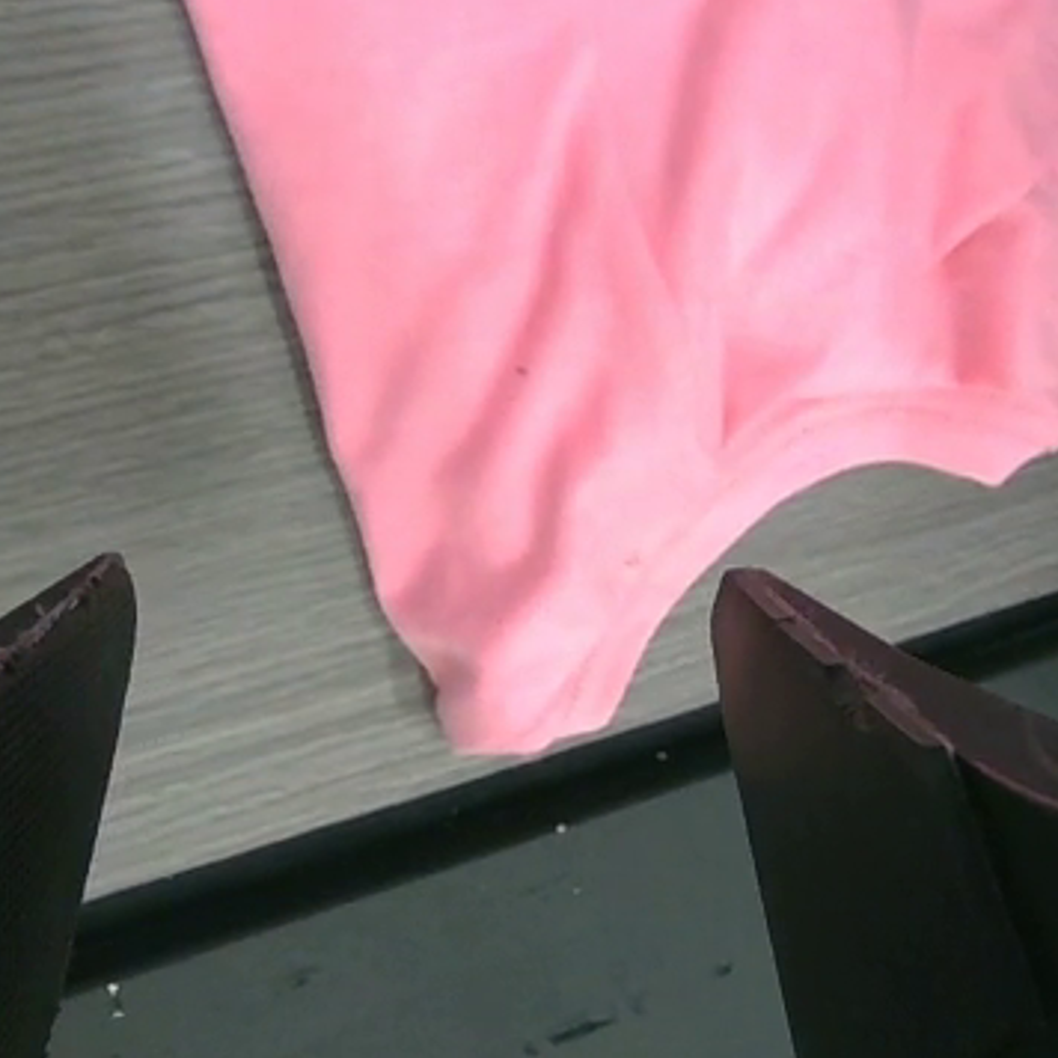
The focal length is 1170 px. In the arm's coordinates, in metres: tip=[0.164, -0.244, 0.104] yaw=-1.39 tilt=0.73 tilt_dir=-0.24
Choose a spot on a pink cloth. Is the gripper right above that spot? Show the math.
Pink cloth: pixel (699, 120)
Going straight down, the gripper lands at: (279, 449)
Error right in the picture ≈ 0.090 m
Error up in the picture ≈ 0.065 m
Picture right, in the arm's axes = (cos(yaw), sin(yaw)) = (cos(-1.39), sin(-1.39)) = (0.180, -0.984)
Picture up, in the arm's axes = (-sin(yaw), cos(yaw)) = (0.984, 0.180)
Move = error right * picture right + error up * picture up = 0.090 * (0.180, -0.984) + 0.065 * (0.984, 0.180) = (0.080, -0.077) m
Goal = tip + move = (0.164, -0.244) + (0.080, -0.077) = (0.244, -0.321) m
Distance to move = sqrt(0.080^2 + (-0.077)^2) = 0.111 m
Lined up (within 0.02 m)? 0.111 >= 0.02, so no
